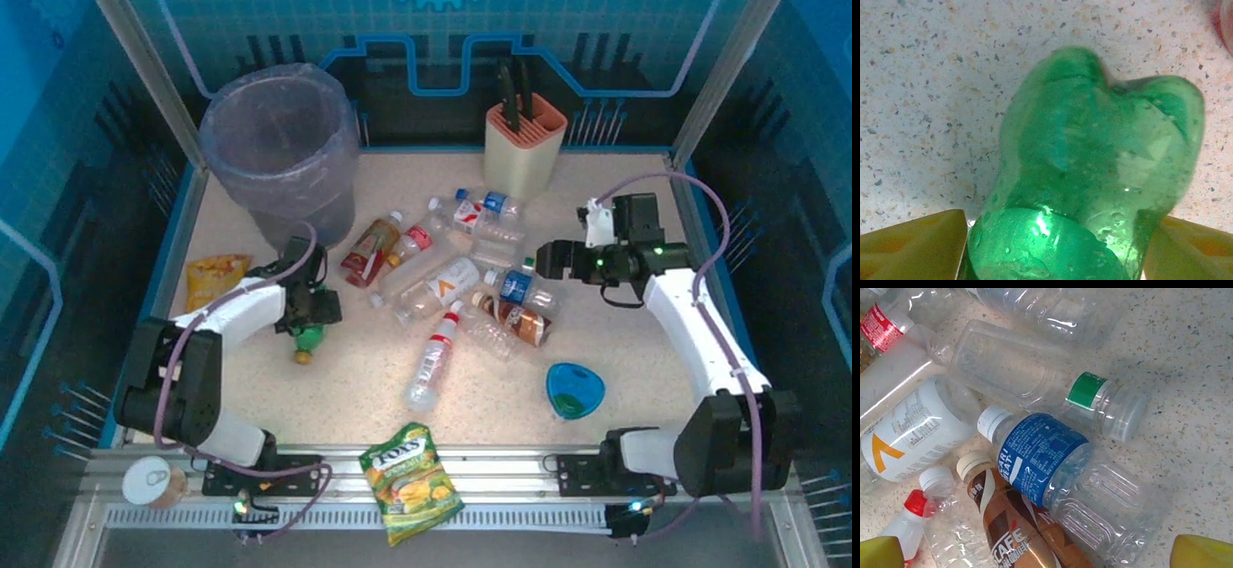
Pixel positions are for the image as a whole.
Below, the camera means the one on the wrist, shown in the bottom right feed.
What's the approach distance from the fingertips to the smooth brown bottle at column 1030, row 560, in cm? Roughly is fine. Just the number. 8
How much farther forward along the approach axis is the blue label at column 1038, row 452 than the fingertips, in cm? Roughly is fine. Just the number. 12
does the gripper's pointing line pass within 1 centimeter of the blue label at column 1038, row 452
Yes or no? no
